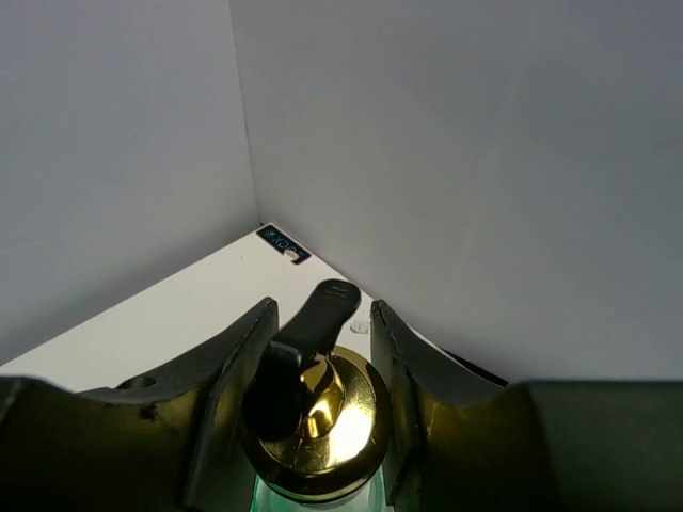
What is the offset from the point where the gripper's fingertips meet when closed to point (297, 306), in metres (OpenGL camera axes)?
(-0.058, -0.047, -0.454)

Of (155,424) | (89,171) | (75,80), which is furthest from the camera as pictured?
(89,171)

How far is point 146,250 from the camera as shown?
63.1cm

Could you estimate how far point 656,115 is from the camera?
30.3 cm

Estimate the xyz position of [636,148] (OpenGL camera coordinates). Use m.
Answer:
(0.230, 0.089, -0.322)

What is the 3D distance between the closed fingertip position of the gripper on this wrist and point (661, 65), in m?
0.308

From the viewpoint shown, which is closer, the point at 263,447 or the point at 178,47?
the point at 263,447

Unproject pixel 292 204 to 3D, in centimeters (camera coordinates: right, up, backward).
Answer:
(-7.9, 9.3, -67.2)

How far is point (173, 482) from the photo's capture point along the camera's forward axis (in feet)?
0.213

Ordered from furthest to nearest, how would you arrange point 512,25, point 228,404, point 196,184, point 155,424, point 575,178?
point 196,184 > point 575,178 > point 512,25 > point 228,404 > point 155,424

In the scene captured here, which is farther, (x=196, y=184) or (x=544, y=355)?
(x=196, y=184)

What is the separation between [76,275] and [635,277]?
658mm

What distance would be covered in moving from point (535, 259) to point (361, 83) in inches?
10.63

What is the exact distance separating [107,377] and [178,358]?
19.91 inches

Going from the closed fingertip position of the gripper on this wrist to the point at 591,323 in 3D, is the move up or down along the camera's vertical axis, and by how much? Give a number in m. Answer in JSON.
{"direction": "down", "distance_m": 0.046}

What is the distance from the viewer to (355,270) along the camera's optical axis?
643mm

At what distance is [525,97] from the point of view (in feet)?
1.182

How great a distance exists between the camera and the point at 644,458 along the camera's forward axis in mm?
30

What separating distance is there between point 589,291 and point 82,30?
0.588 m

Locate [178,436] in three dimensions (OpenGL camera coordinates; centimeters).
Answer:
(-2.4, -2.6, -6.1)

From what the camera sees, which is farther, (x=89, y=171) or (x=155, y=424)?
(x=89, y=171)

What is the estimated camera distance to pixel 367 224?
0.579 meters

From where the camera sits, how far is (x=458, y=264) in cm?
50.7

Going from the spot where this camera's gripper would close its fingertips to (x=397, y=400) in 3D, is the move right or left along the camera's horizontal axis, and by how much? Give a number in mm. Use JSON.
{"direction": "right", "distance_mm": 17}

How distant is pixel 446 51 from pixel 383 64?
7.5 cm

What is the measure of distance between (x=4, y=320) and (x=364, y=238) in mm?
480

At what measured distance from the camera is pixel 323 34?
468mm
